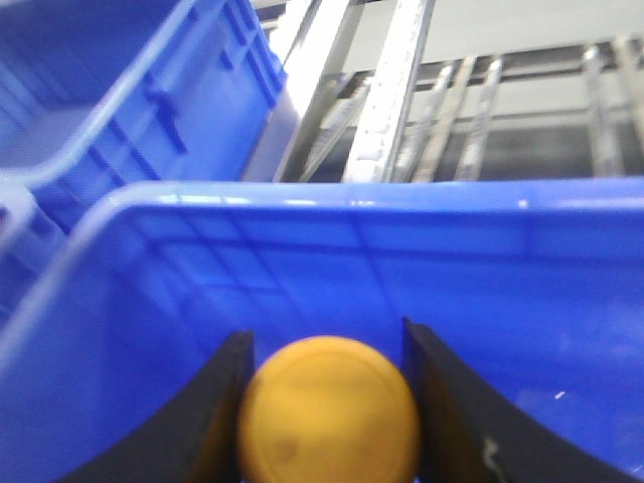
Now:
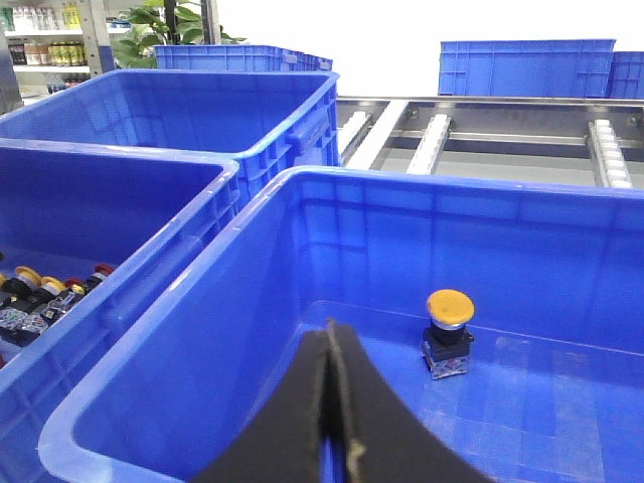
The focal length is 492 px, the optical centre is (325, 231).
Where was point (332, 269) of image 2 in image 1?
[250, 311]
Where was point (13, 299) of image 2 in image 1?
out of view
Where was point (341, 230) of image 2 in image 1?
[234, 271]
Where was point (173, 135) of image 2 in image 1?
[65, 73]
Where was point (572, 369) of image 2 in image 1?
out of view
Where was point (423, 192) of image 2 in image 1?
[334, 222]
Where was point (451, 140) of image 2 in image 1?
out of view
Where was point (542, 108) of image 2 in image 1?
out of view
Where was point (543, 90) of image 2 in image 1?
out of view
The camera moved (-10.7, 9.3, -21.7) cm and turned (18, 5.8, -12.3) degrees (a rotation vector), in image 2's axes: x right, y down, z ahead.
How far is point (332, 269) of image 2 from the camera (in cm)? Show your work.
In image 1: (250, 311)
Lens distortion: small
Without the rotation = (250, 311) rotated by (-18, -5.8, 12.3) degrees = (152, 460)
Disparity in y = 460 - 269 = 191 px
Pixels from centre = 460 - 231 = 229 px
Depth = (focal length * move down - pixels from centre * move ahead) / disparity = (492 * 9.3 - 229 * (-21.7)) / 191 = (4575.6 - (-4969.3)) / 191 = 9544.9 / 191 = 50.0 cm
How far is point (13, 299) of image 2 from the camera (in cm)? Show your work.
In image 1: out of view, so can't triangulate
Estimated depth ≈ 54.2 cm
